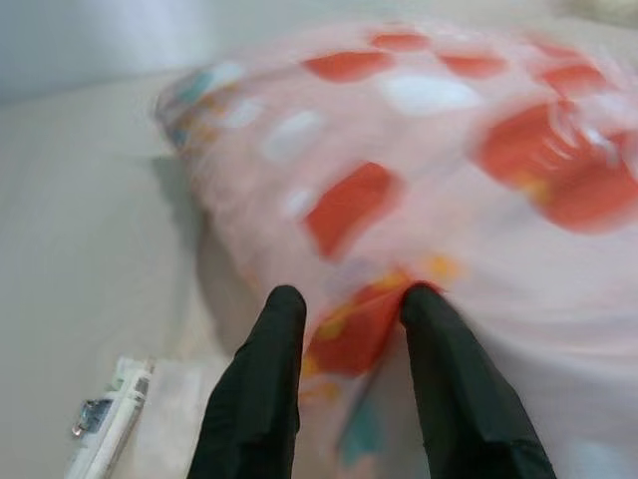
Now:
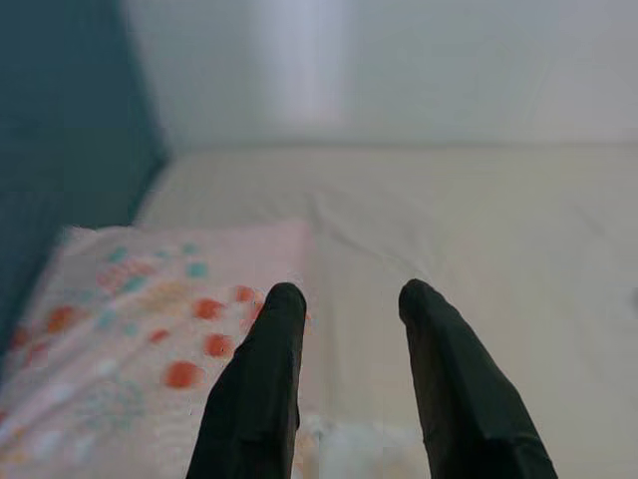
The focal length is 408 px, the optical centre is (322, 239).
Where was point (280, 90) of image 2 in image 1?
out of view
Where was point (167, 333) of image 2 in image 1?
out of view
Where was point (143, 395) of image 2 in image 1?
out of view
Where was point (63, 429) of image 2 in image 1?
out of view
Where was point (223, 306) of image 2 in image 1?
out of view
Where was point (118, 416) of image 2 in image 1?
out of view
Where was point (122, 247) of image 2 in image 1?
out of view
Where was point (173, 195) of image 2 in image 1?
out of view
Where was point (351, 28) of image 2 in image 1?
out of view
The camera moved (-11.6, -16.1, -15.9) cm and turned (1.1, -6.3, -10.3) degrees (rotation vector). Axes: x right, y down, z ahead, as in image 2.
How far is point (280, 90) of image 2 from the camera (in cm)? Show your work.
Same point in image 1: out of view, so can't triangulate
Estimated depth ≈ 92.4 cm
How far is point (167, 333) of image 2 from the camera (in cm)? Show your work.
Same point in image 1: out of view, so can't triangulate
Estimated depth ≈ 40.1 cm
